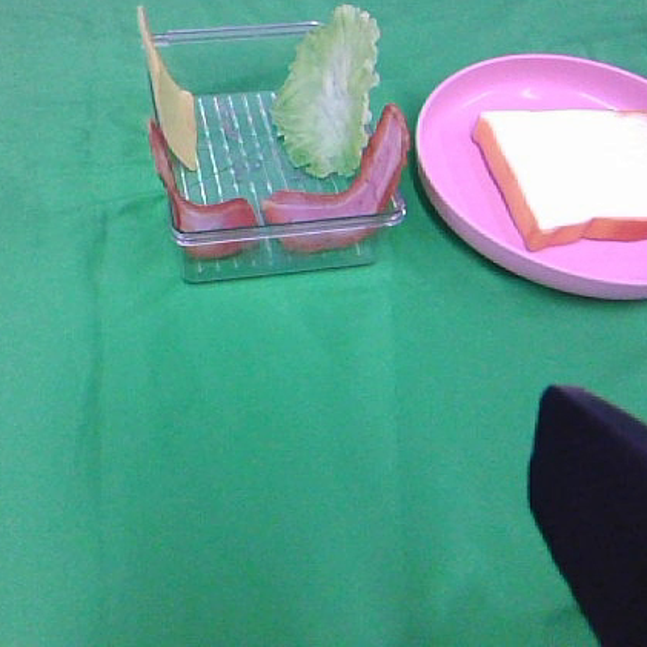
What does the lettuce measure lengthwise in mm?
107mm.

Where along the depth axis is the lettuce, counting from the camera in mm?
497mm.

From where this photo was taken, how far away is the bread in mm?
484mm.

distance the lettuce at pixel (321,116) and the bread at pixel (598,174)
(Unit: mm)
178mm.

